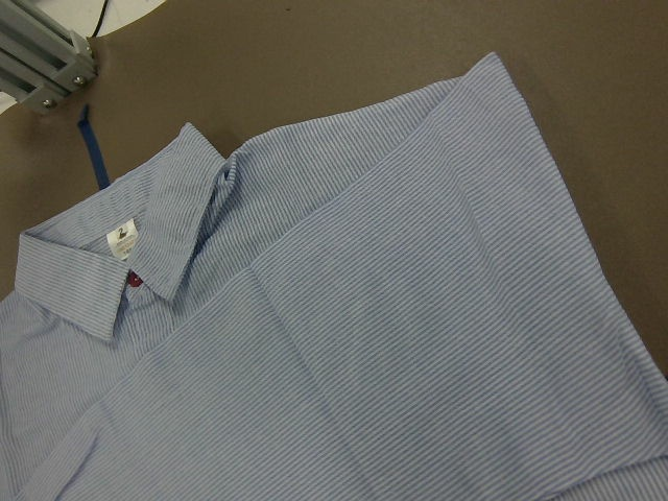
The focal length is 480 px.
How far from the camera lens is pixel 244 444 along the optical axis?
0.928 feet

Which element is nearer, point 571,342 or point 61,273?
point 571,342

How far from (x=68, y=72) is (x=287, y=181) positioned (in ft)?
0.68

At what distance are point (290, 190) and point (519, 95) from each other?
0.15 metres

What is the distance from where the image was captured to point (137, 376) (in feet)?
1.04

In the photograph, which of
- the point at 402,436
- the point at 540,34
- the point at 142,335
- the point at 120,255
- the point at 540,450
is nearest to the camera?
the point at 540,450

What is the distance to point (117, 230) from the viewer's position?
0.35 meters

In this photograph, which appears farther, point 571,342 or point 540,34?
point 540,34

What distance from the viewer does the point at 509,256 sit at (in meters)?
0.26

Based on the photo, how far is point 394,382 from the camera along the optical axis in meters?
0.26

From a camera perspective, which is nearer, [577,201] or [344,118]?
[577,201]

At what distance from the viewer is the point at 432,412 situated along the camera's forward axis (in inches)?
10.04

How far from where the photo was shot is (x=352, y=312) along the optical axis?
28.0cm

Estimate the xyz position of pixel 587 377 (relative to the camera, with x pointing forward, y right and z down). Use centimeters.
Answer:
(23.7, 12.4, 6.3)

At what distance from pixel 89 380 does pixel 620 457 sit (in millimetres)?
322

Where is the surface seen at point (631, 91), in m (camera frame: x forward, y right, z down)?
(0.261, 0.161, -0.086)

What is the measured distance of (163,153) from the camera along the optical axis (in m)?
0.35

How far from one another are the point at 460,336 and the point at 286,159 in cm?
15.5

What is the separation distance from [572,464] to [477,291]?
9.3 cm

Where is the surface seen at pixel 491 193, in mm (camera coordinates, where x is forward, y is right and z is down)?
(271, 87, -31)

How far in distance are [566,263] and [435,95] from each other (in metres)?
0.13

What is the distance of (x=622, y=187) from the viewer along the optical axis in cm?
25.3

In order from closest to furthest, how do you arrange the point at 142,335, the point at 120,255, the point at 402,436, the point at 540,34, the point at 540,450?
the point at 540,450 → the point at 402,436 → the point at 540,34 → the point at 142,335 → the point at 120,255
